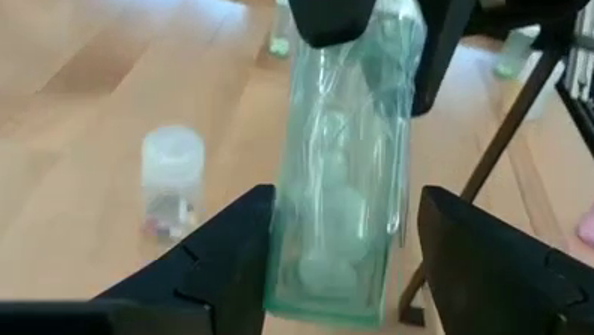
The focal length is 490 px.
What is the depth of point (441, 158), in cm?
40.2
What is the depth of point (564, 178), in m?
0.420
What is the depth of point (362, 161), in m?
0.089
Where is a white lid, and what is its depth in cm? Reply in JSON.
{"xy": [173, 146], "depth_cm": 25.6}
